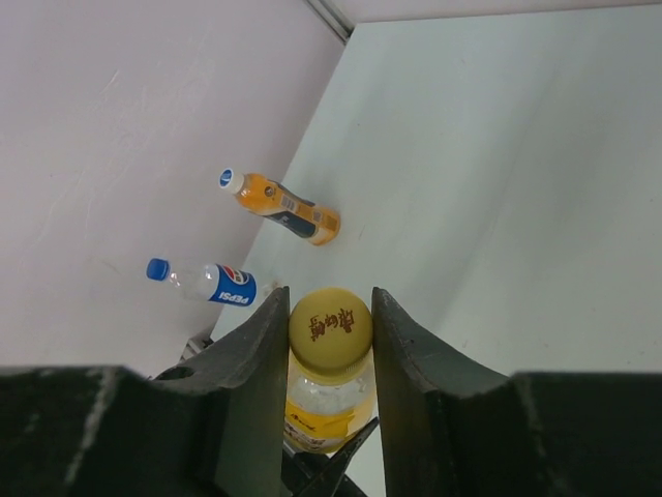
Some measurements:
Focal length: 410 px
To put the white cap at (231,181) at the image centre by sliding the object itself, should it move right or left?
(A) right
(B) left
Answer:
A
If this were one lens of a stereo pair, which would show the smaller disparity between left and right images: the tall yellow-orange bottle at (261,196) or the tall yellow bottle at (329,325)?
(A) the tall yellow bottle
(B) the tall yellow-orange bottle
Answer:
B
Treating the picture as a map oriented with north at the top, which is further south: the tall yellow bottle at (329,325) or the white cap at (231,181)?
(A) the white cap
(B) the tall yellow bottle
Answer:
B
Cropping slivers off the image's upper edge, which object is lost sooner, the tall yellow-orange bottle at (261,196) or the tall yellow bottle at (329,325)?
(A) the tall yellow-orange bottle
(B) the tall yellow bottle
Answer:
A
